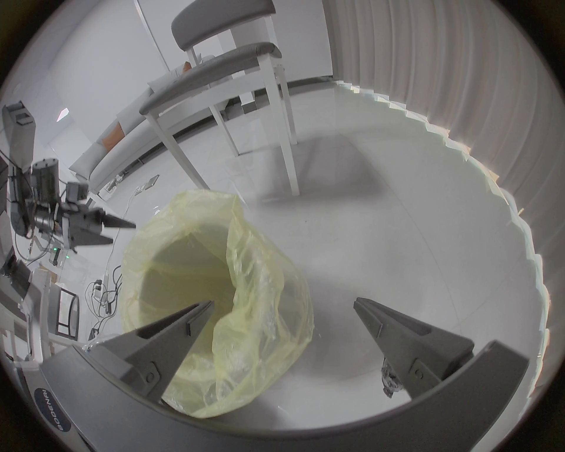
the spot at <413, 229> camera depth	36.6 cm.
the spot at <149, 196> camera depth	85.8 cm.
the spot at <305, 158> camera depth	64.2 cm.
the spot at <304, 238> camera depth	43.8 cm.
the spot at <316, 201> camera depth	50.1 cm.
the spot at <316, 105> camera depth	103.8 cm.
